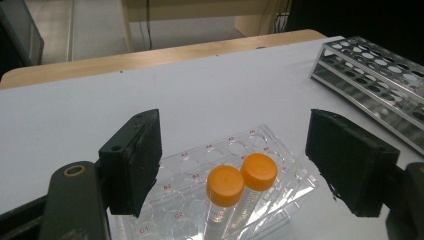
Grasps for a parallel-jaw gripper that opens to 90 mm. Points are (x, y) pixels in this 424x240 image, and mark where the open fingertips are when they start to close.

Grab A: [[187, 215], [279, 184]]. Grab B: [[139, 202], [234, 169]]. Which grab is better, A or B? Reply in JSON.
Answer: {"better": "A", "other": "finger_hits_object"}

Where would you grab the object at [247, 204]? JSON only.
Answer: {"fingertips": [[188, 173], [292, 222]]}

